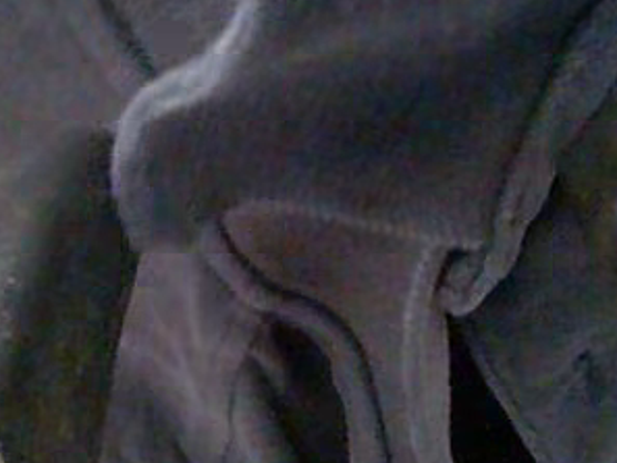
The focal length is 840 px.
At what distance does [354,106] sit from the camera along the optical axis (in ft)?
0.281

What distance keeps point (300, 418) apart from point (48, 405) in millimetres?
103

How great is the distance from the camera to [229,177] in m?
0.088

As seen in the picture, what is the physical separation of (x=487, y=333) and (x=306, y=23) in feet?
0.232

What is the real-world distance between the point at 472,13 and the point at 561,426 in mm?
82

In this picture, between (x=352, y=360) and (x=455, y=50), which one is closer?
(x=455, y=50)

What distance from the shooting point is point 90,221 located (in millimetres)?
80

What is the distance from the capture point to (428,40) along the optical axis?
0.080 meters

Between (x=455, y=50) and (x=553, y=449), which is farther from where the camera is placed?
(x=553, y=449)

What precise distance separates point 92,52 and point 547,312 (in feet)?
0.242

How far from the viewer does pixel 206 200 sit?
0.089 metres

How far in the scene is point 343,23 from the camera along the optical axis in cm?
7.3

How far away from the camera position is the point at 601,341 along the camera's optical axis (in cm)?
12.3

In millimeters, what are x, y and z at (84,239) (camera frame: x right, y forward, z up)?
(-21, 77, -1)

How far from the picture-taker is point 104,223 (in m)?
0.083

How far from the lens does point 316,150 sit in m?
0.089

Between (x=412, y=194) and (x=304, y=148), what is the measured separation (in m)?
0.017

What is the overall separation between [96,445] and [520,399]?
3.10 inches

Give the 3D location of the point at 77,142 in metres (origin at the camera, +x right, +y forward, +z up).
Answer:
(-0.024, 0.085, 0.009)

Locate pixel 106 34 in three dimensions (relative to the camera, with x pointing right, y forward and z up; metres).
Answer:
(-0.026, 0.108, 0.026)
